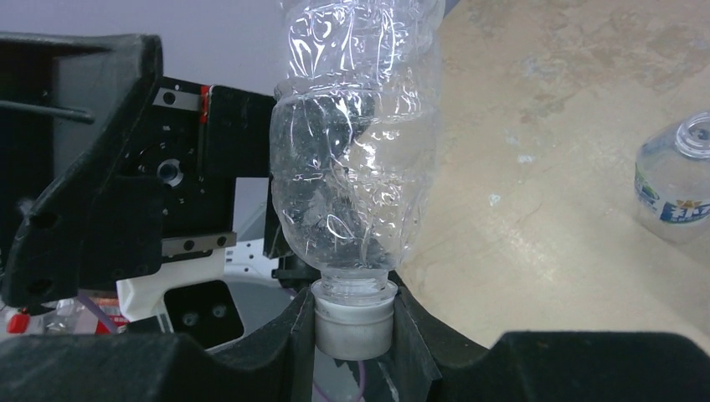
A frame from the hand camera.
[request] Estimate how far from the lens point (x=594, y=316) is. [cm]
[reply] about 40.4 centimeters
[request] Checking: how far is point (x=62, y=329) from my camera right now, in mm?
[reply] about 642 millimeters
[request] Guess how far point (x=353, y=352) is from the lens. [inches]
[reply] about 4.7 inches
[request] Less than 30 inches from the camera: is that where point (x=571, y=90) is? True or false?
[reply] true
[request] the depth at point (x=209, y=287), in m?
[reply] about 0.229 meters
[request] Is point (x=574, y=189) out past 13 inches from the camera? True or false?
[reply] true
